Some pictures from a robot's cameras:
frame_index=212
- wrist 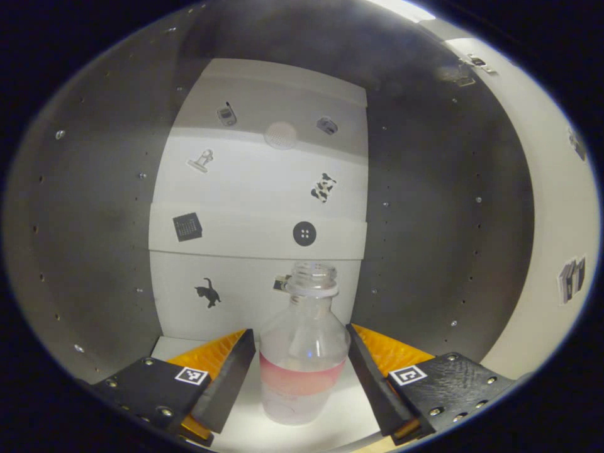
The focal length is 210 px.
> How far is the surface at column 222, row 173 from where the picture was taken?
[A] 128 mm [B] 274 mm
B
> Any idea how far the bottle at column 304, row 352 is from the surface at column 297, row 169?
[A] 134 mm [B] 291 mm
B
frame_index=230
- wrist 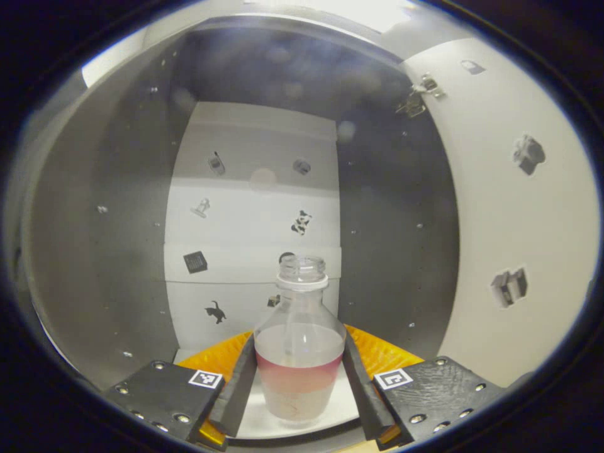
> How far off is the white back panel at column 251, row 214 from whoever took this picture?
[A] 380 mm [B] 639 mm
A
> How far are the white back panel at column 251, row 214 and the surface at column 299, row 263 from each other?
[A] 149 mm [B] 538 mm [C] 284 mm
C
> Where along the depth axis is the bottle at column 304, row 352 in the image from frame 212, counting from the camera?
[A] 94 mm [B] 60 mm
A
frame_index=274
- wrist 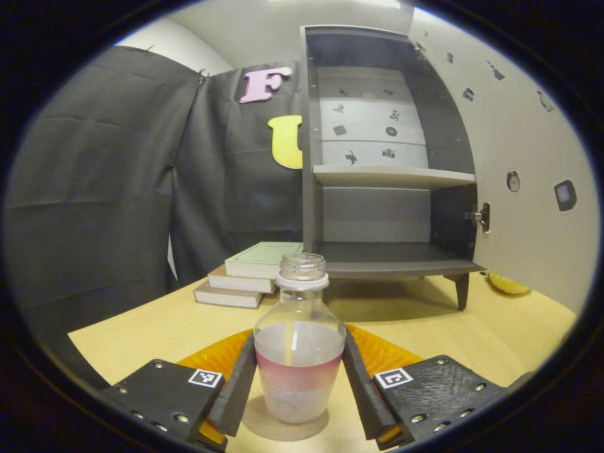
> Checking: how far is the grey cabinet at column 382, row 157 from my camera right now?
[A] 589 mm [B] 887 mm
A
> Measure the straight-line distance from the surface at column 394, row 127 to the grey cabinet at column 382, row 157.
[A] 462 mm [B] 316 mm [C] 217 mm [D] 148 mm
D
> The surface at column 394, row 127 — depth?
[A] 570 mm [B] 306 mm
A
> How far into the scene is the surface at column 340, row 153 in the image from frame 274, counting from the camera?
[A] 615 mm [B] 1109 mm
A
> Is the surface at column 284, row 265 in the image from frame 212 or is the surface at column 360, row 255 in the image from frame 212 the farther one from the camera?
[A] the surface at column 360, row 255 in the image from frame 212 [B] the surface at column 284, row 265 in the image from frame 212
A
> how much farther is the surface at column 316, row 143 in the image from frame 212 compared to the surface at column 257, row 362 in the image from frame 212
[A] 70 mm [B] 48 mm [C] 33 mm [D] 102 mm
D
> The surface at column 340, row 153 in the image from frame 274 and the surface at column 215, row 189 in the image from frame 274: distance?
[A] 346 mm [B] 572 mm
B
